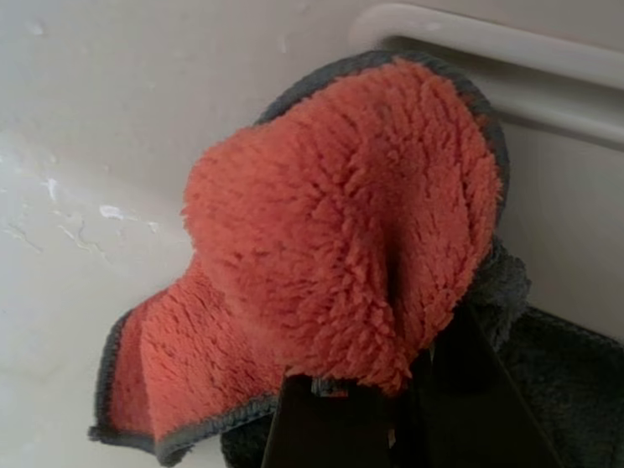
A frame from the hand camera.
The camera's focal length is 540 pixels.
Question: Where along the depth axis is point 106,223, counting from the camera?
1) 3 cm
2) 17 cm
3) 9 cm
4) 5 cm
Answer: 2) 17 cm

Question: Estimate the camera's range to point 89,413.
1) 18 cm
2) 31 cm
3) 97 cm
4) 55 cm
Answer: 1) 18 cm

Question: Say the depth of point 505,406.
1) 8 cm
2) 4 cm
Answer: 1) 8 cm

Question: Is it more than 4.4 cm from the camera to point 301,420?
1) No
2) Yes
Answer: 2) Yes

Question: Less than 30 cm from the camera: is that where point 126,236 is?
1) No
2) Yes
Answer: 2) Yes

